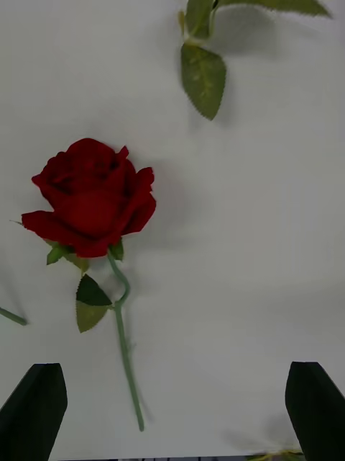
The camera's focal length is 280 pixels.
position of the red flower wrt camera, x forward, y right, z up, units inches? [7.1, -1.9, 0.9]
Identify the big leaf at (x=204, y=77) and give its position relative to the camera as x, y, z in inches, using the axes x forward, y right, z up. [7.6, 1.0, 4.2]
